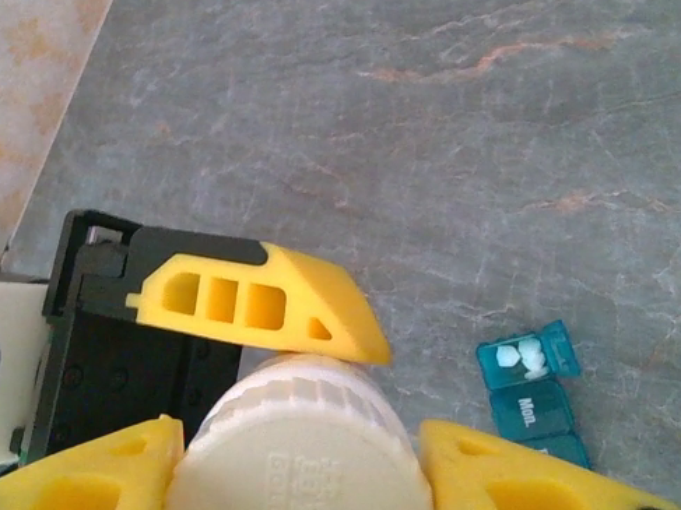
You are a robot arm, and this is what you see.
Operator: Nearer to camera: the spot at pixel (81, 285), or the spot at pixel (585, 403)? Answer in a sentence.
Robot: The spot at pixel (81, 285) and the spot at pixel (585, 403) differ in depth, and the closer of them is the spot at pixel (81, 285).
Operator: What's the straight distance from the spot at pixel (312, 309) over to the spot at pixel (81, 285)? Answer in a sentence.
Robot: The straight-line distance between the spot at pixel (312, 309) and the spot at pixel (81, 285) is 7 cm.
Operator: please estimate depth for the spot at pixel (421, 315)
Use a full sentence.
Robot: The distance between the camera and the spot at pixel (421, 315) comes out to 37 cm.
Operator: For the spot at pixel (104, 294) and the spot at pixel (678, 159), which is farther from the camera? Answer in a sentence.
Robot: Between the spot at pixel (104, 294) and the spot at pixel (678, 159), the more distant from the lens is the spot at pixel (678, 159).
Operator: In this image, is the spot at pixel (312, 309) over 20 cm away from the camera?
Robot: nope
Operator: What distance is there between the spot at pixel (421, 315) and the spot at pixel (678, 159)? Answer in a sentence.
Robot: The estimated distance from the spot at pixel (678, 159) to the spot at pixel (421, 315) is 17 cm.
